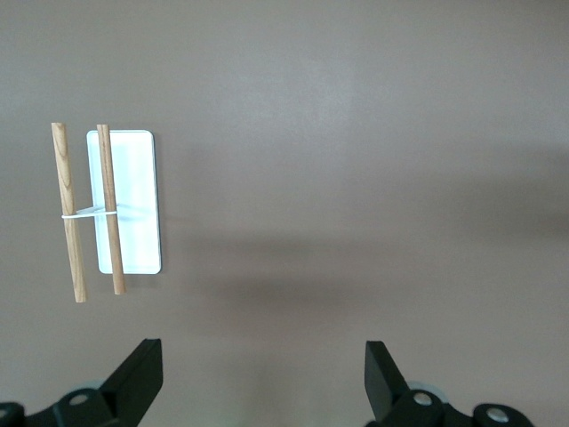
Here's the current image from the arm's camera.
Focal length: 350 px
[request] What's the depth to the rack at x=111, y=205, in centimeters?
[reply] Its depth is about 47.6 cm.
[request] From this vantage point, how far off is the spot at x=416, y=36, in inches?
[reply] Depth: 20.5 in.
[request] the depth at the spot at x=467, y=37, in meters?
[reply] It's 0.519 m away.
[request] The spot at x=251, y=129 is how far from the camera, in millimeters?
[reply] About 550 mm.
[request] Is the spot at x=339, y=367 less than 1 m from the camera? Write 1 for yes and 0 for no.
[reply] 1
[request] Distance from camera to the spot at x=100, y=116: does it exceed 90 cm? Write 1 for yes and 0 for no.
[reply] 0
